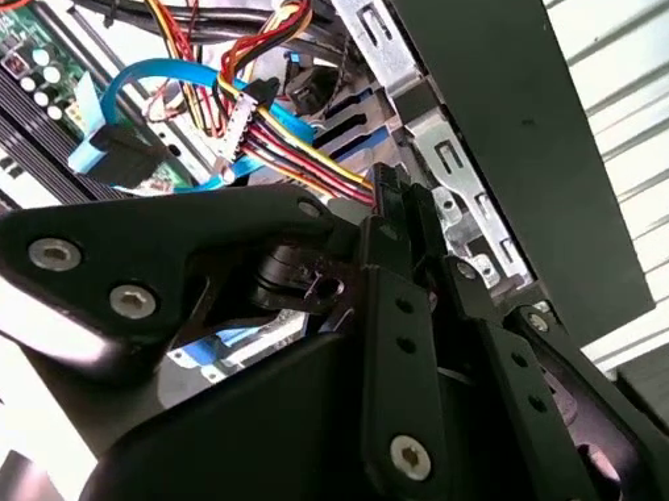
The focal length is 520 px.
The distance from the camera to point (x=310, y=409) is 7.5 cm.
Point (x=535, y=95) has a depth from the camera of 15.0 cm.
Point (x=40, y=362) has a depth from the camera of 7.1 cm.
